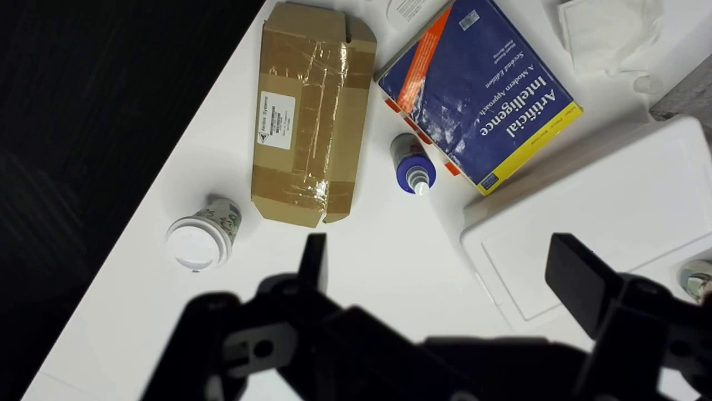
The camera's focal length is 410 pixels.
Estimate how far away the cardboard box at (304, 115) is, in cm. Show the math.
Physical span ≈ 15.3 cm
Opposite edges: (256, 108), (363, 124)
Span in the image = √((363 - 256)² + (124 - 108)²) = 108 px
Distance = focal length × physical span / span in the image = 410 × 15.3 / 108 = 58.1 cm
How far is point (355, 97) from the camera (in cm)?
56.3
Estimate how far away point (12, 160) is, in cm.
148.5
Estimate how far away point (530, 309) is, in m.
0.623
